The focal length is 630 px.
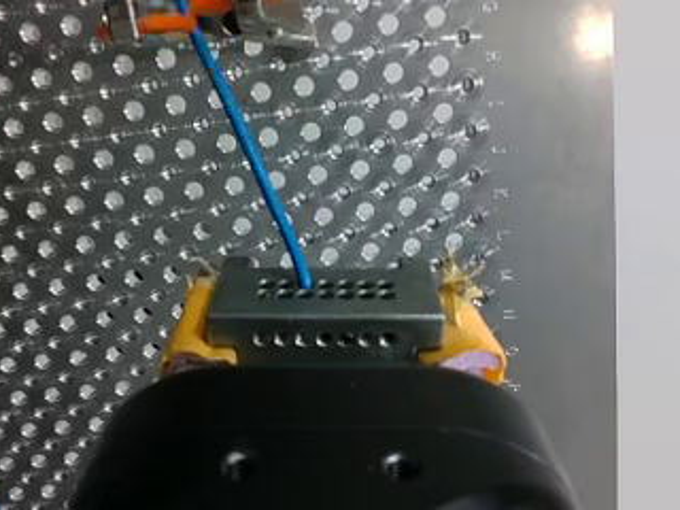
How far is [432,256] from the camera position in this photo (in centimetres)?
30.8

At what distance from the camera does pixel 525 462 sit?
7.4cm

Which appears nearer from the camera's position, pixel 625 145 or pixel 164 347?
pixel 625 145

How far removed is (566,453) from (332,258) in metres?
0.159

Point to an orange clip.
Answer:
(183,20)

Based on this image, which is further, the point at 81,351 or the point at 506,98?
the point at 81,351

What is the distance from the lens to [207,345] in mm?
121

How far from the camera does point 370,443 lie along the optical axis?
0.248 ft

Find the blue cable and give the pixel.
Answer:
(247, 149)

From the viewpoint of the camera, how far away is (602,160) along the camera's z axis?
290mm

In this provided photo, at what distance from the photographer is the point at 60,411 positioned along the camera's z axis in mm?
342

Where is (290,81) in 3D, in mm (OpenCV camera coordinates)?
(-23, -78, 287)

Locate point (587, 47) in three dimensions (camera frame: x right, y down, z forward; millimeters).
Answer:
(105, -88, 277)

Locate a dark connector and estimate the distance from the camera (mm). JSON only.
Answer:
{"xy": [321, 304], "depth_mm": 121}

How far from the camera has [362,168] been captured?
296 mm

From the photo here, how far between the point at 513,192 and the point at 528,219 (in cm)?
1.5

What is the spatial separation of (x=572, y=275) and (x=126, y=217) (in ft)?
0.710

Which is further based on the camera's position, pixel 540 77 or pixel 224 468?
pixel 540 77

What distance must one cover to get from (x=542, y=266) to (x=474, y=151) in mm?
65

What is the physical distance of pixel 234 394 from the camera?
0.272ft
